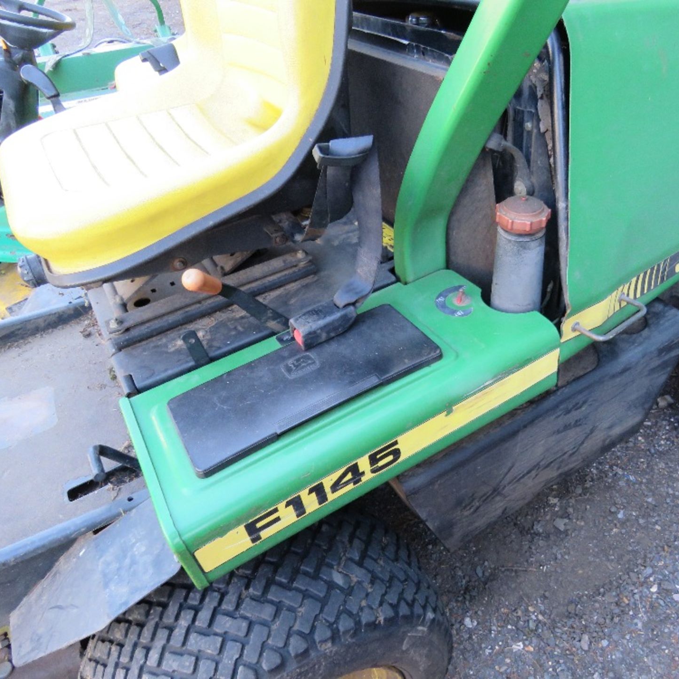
The segment joining the yellow stripe decal at (374, 464) and the control lever at (235, 297) has a length of 32.2 cm.
The range from the camera to the black rubber floor mat at (295, 386) is 111.5 cm.
The z-distance from the camera to the yellow stripe decal at (374, 464) is 112.4 cm.
From where the picture was taken, the control lever at (235, 297) is about 115.3 cm away.
The camera sees the seat belt buckle at (321, 323) at a depth of 117.2 cm.
The black rubber floor mat at (295, 386) lies at a distance from the seat belt buckle at (321, 323) of about 11.3 cm.
